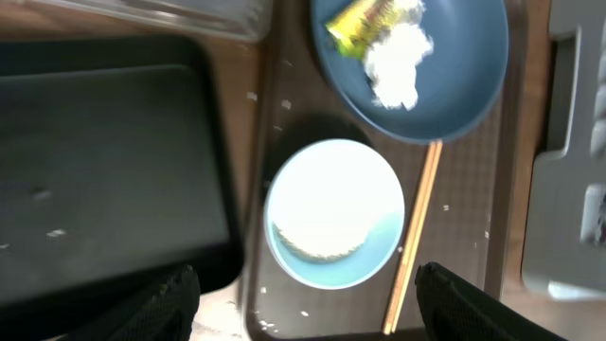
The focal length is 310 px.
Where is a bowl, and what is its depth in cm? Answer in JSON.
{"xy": [337, 170], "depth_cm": 27.4}
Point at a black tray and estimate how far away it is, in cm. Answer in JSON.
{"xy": [116, 174], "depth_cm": 23.7}
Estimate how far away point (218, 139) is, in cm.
25.9
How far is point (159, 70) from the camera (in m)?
0.245
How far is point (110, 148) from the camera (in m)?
0.235
